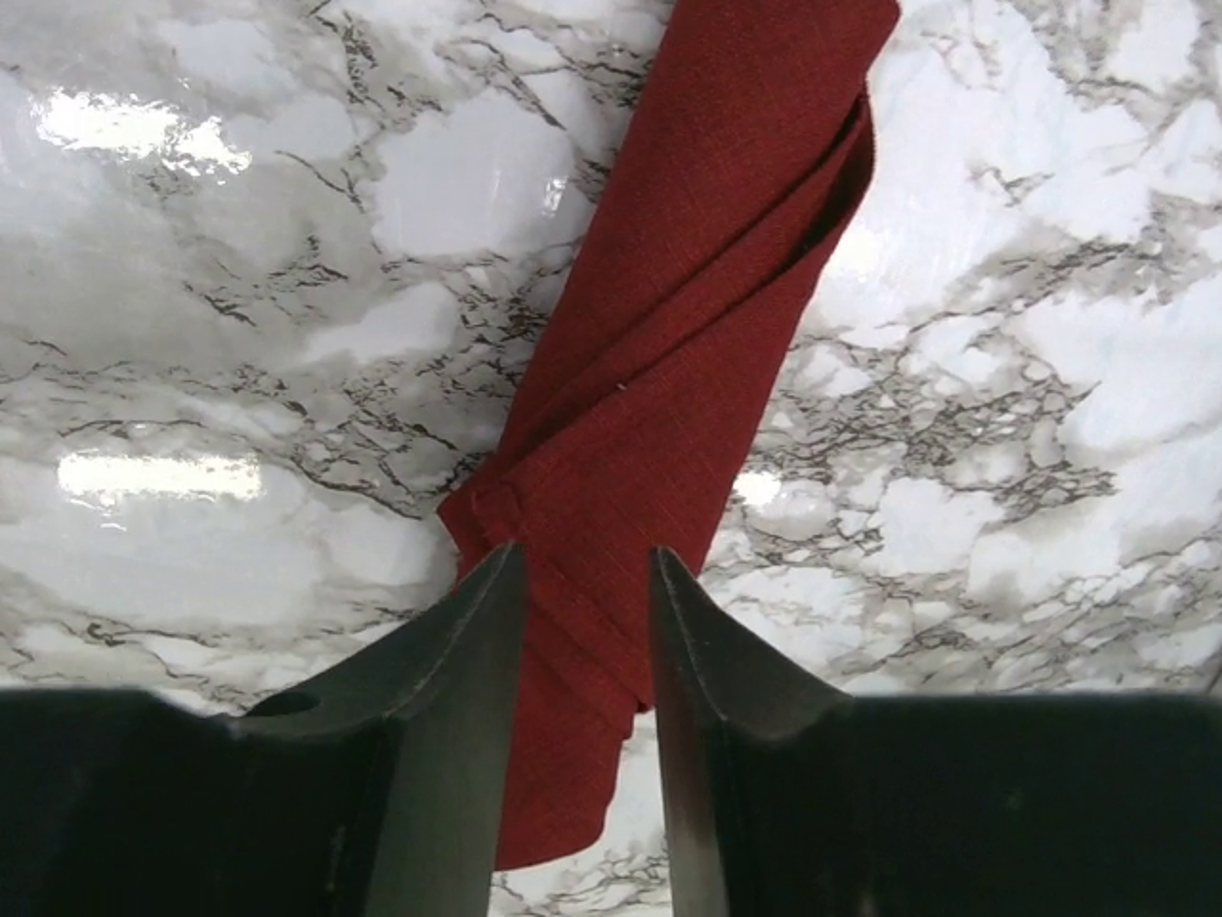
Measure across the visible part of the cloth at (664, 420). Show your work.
True size: about 6.4 cm
Edge pixels: (529, 365), (744, 453)
Size in pixels = sqrt((744 - 529)^2 + (453 - 365)^2) = 232 px
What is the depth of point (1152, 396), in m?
0.306
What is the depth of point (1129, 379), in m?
0.297
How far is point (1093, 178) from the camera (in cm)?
25.4
